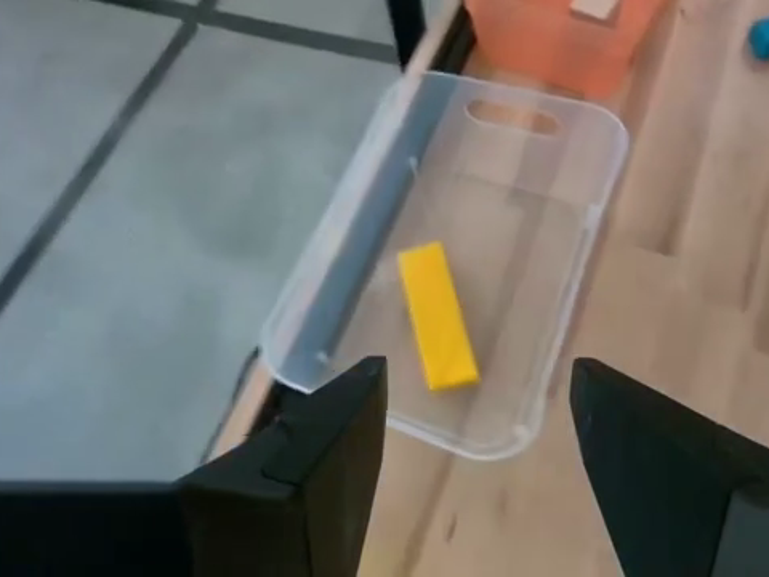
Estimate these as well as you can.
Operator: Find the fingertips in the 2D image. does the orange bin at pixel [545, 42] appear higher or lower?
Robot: The orange bin at pixel [545, 42] is higher in the 2D image.
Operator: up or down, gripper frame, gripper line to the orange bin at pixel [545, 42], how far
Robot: The orange bin is 9.7 cm up.
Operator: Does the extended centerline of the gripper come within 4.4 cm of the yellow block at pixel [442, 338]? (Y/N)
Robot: N
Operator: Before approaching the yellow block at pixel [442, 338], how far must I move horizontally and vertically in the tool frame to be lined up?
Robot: Go 1.0 cm left and 7.4 cm down.
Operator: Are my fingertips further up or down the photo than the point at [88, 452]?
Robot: In the photo, the fingertips appear further up.
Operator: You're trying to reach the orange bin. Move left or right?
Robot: Right!
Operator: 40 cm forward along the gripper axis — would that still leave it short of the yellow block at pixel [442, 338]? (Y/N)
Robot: N
